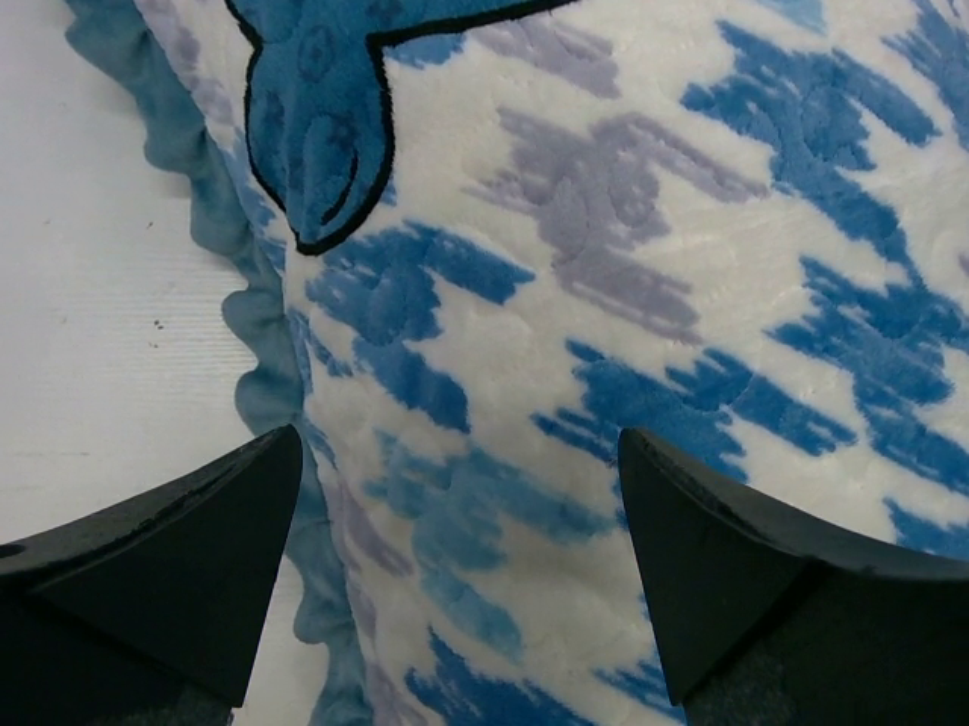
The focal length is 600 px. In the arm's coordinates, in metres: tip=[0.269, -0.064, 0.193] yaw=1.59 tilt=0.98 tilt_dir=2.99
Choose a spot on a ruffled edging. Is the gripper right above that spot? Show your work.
Ruffled edging: pixel (109, 34)
Where the gripper would land: (460, 436)
Offset right in the picture ≈ -0.137 m
Offset up in the picture ≈ 0.179 m
Picture right, in the arm's axes = (cos(yaw), sin(yaw)) = (cos(1.59), sin(1.59)) = (-0.019, 1.000)
Picture up, in the arm's axes = (-sin(yaw), cos(yaw)) = (-1.000, -0.019)
Move = offset right · picture right + offset up · picture up = -0.137 · (-0.019, 1.000) + 0.179 · (-1.000, -0.019) = (-0.176, -0.140) m
Goal = tip + move = (0.269, -0.064) + (-0.176, -0.140) = (0.093, -0.204) m
Length of the move = √((-0.176)² + (-0.140)²) = 0.225 m
Lined up (within 0.02 m)? 0.225 ≥ 0.02, so no
